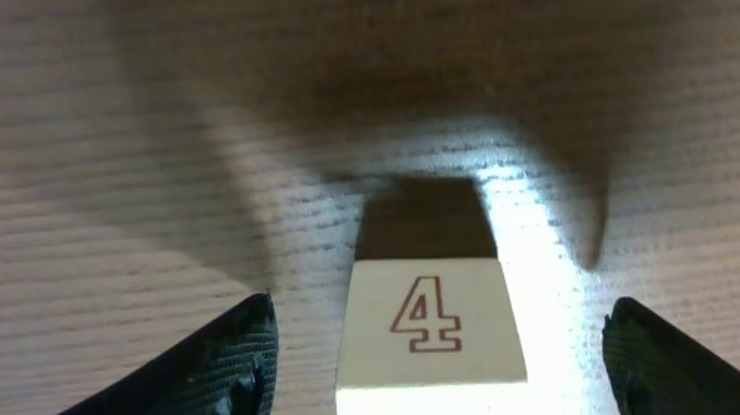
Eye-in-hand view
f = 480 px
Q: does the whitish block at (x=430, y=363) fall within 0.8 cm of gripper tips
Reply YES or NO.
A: NO.
